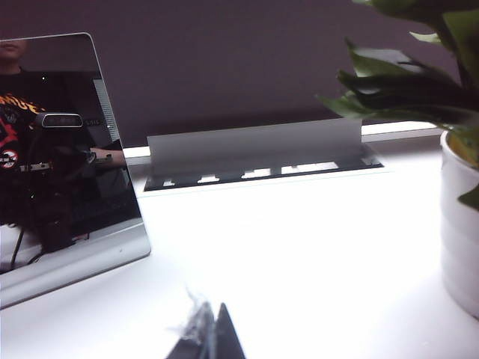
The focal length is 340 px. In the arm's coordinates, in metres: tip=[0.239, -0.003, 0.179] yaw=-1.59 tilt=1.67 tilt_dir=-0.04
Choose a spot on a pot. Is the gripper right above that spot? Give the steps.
Pot: at (461, 224)
Where the gripper would land: below the picture
Gap right in the picture ≈ 0.161 m
Gap up in the picture ≈ 0.147 m
Picture right, in the arm's axes = (cos(yaw), sin(yaw)) = (cos(-1.59), sin(-1.59)) = (-0.019, -1.000)
Picture up, in the arm's axes = (-sin(yaw), cos(yaw)) = (1.000, -0.019)
Move = gap right × picture right + gap up × picture up = 0.161 × (-0.019, -1.000) + 0.147 × (1.000, -0.019) = (0.144, -0.164) m
Goal = tip + move = (0.239, -0.003) + (0.144, -0.164) = (0.383, -0.167) m
Length of the move = √(0.144² + (-0.164)²) = 0.218 m
Lined up (within 0.02 m)? 0.218 ≥ 0.02, so no
